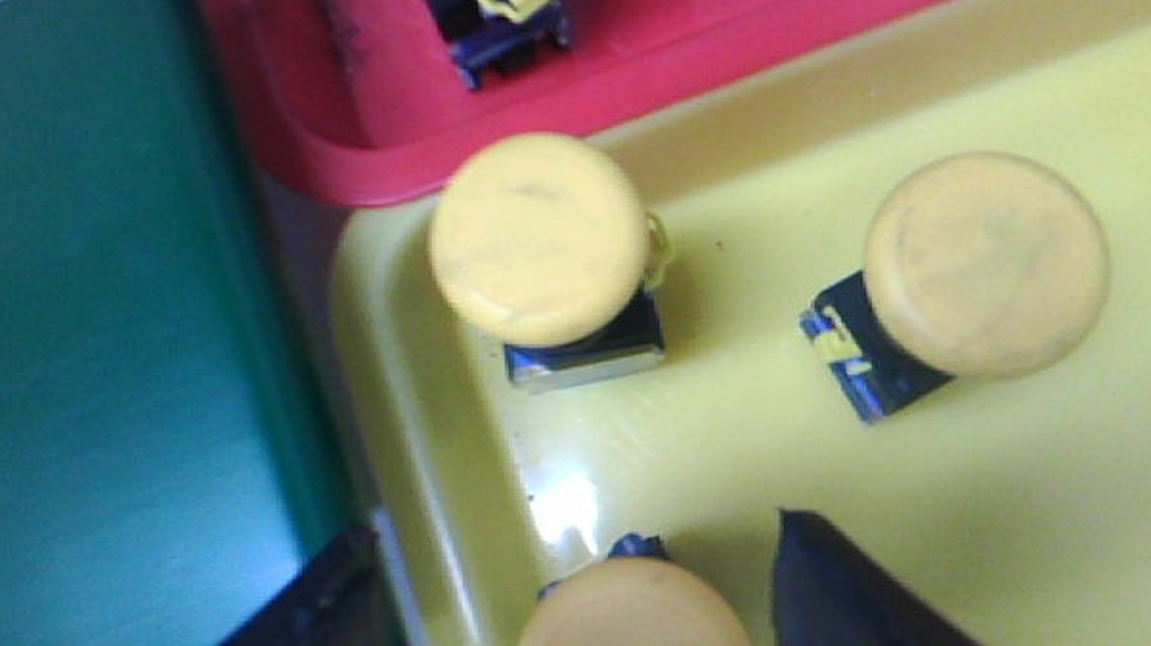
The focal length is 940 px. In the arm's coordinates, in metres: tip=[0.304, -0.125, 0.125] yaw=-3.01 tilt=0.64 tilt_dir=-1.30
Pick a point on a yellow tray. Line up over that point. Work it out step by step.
Yellow tray: pixel (1025, 501)
Going straight down, the gripper lands at: (615, 594)
Offset right in the picture ≈ 0.088 m
Offset up in the picture ≈ 0.021 m
Picture right, in the arm's axes = (cos(yaw), sin(yaw)) = (cos(-3.01), sin(-3.01)) = (-0.991, -0.131)
Picture up, in the arm's axes = (-sin(yaw), cos(yaw)) = (0.131, -0.991)
Move = offset right × picture right + offset up × picture up = 0.088 × (-0.991, -0.131) + 0.021 × (0.131, -0.991) = (-0.084, -0.032) m
Target = tip + move = (0.304, -0.125) + (-0.084, -0.032) = (0.220, -0.157) m
Distance to move = √((-0.084)² + (-0.032)²) = 0.090 m
Lined up to begin with (within 0.02 m)? 0.090 ≥ 0.02, so no
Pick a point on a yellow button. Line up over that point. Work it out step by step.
Yellow button: pixel (987, 253)
Going straight down, the gripper lands at: (615, 594)
Offset right in the picture ≈ 0.062 m
Offset up in the picture ≈ 0.053 m
Picture right, in the arm's axes = (cos(yaw), sin(yaw)) = (cos(-3.01), sin(-3.01)) = (-0.991, -0.131)
Picture up, in the arm's axes = (-sin(yaw), cos(yaw)) = (0.131, -0.991)
Move = offset right × picture right + offset up × picture up = 0.062 × (-0.991, -0.131) + 0.053 × (0.131, -0.991) = (-0.054, -0.061) m
Target = tip + move = (0.304, -0.125) + (-0.054, -0.061) = (0.250, -0.186) m
Distance to move = √((-0.054)² + (-0.061)²) = 0.081 m
Lined up to begin with (within 0.02 m)? 0.081 ≥ 0.02, so no
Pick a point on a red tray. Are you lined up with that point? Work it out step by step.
Red tray: pixel (358, 113)
Going straight down, the gripper lands at: (615, 594)
Offset right in the picture ≈ -0.070 m
Offset up in the picture ≈ 0.125 m
Picture right, in the arm's axes = (cos(yaw), sin(yaw)) = (cos(-3.01), sin(-3.01)) = (-0.991, -0.131)
Picture up, in the arm's axes = (-sin(yaw), cos(yaw)) = (0.131, -0.991)
Move = offset right × picture right + offset up × picture up = -0.070 × (-0.991, -0.131) + 0.125 × (0.131, -0.991) = (0.086, -0.115) m
Target = tip + move = (0.304, -0.125) + (0.086, -0.115) = (0.390, -0.240) m
Distance to move = √(0.086² + (-0.115)²) = 0.144 m
Lined up (within 0.02 m)? 0.144 ≥ 0.02, so no
